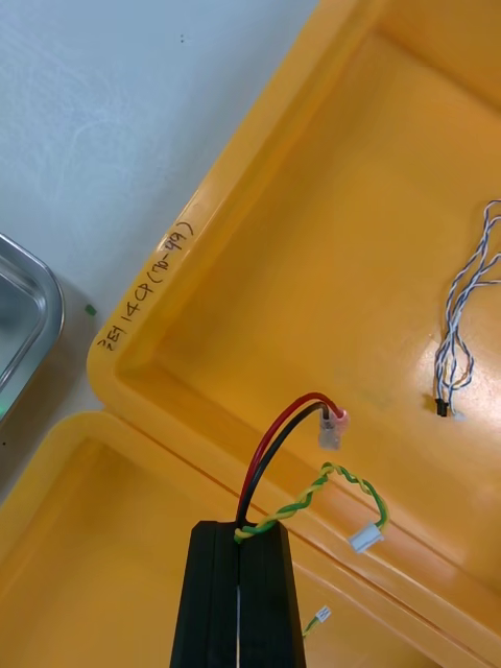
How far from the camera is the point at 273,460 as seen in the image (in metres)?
0.249

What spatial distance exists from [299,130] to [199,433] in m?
0.201

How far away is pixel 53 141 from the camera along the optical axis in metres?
0.279

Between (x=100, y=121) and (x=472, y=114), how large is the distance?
0.249m

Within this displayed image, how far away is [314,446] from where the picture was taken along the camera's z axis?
0.279 meters

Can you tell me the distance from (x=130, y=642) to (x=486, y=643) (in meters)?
0.226

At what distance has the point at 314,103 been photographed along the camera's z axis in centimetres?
26.5

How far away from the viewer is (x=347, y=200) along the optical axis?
27.3 cm

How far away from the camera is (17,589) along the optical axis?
0.939 feet

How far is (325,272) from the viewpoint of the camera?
27.5cm

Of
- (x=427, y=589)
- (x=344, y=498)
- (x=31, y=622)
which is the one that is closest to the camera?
(x=427, y=589)

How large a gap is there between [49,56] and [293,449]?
0.314m

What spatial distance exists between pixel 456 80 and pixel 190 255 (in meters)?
0.216

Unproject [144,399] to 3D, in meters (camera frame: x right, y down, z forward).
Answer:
(-0.051, 0.034, 0.216)

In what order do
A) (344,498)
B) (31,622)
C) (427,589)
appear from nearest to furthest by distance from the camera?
(427,589)
(344,498)
(31,622)

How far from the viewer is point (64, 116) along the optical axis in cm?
27.8

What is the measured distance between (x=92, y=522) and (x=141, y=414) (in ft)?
0.404

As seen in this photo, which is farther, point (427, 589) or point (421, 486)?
point (421, 486)

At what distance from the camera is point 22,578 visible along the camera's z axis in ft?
0.937

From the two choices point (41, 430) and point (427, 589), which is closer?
point (427, 589)

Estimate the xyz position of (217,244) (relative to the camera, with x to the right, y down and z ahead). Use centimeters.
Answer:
(-1.6, -5.9, 27.5)

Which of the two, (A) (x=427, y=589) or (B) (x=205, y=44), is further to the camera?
(B) (x=205, y=44)

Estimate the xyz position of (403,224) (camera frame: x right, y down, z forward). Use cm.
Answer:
(10.7, -7.2, 27.2)
